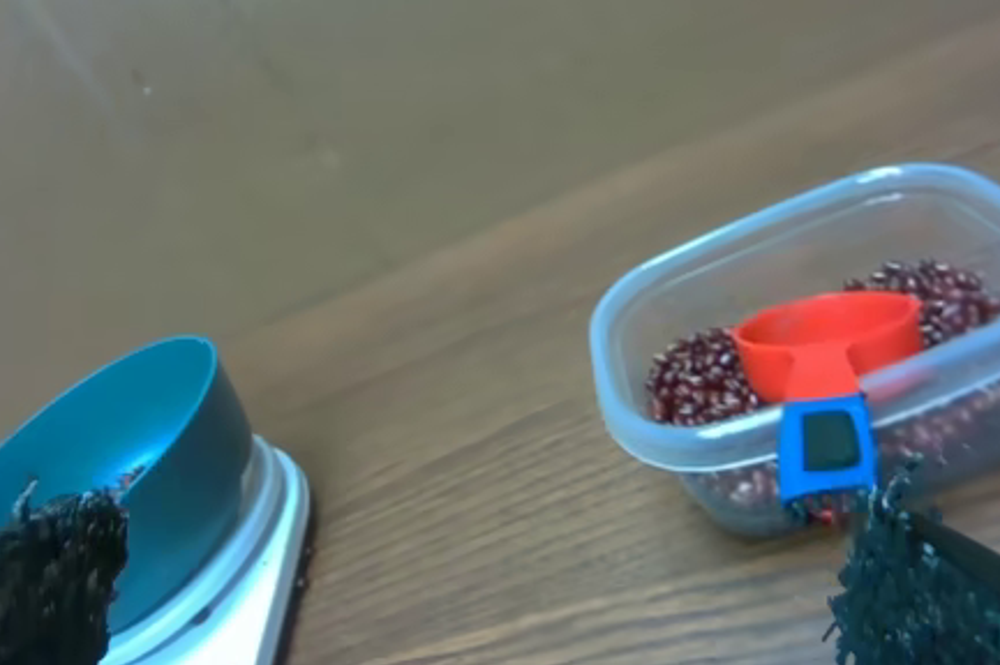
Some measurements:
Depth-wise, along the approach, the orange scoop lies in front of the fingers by 0.141 m.
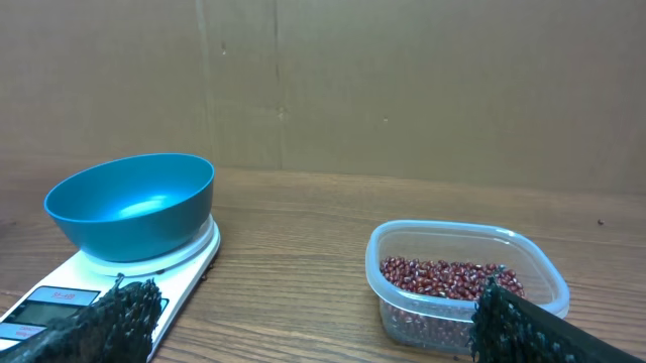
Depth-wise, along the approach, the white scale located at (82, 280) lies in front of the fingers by 0.187 m.
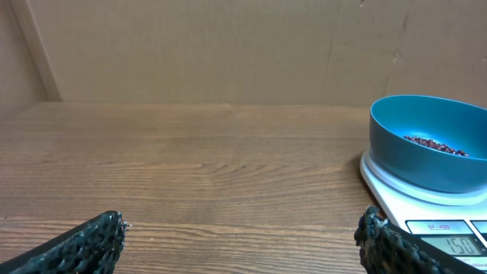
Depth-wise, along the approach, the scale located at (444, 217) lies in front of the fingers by 0.140 m.
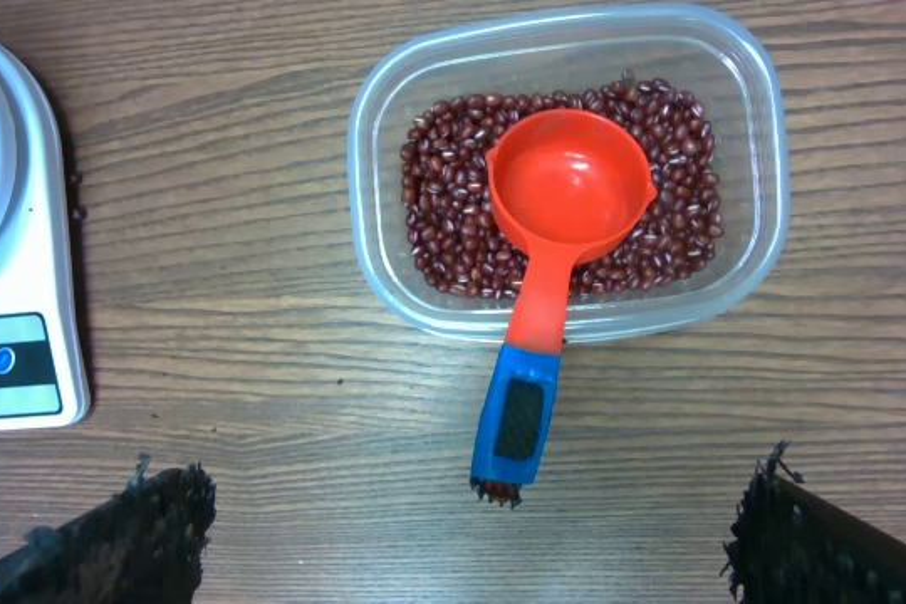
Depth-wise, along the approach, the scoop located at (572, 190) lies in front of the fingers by 0.158 m.
